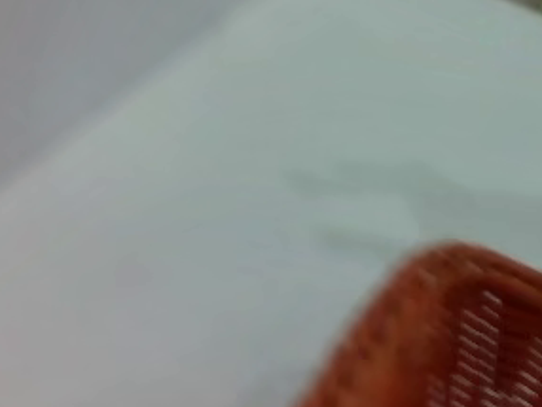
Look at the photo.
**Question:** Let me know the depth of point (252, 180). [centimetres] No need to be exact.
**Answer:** about 56 centimetres

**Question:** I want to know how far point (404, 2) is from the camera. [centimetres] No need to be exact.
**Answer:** about 75 centimetres

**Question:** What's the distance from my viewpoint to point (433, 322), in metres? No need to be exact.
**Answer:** about 0.38 metres

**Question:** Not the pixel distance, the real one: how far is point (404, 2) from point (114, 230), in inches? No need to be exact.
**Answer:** about 13 inches

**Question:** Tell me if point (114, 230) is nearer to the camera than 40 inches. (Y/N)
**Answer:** Y

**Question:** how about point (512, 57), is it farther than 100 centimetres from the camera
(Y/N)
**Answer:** N

